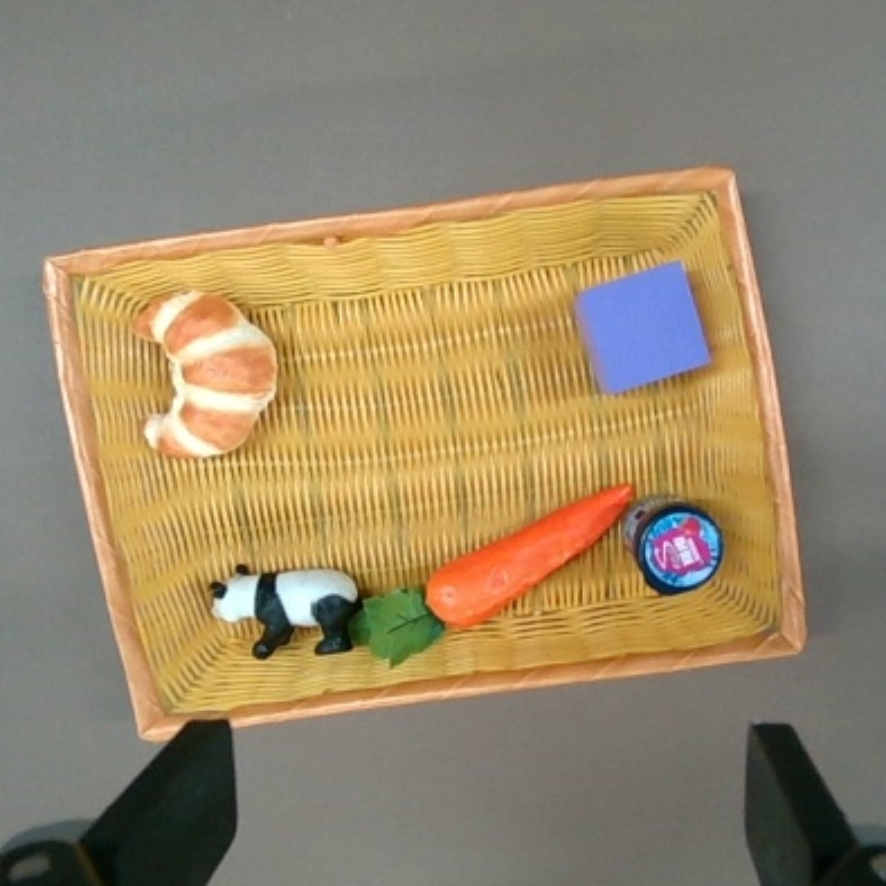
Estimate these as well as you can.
### If I want the jaws centered on the basket near [439, 414] vertically in the wrist view, how far up or down do I go? Measure in inches. Just the number. Use signs: + is up.
+1.9

### Please say if the croissant near [225, 358] is on the left or right of the tool.
left

### How far must the arm move sideways so the gripper is aligned with the basket near [439, 414]? Measure in inches. Just the number. Count right as positive.
-2.2

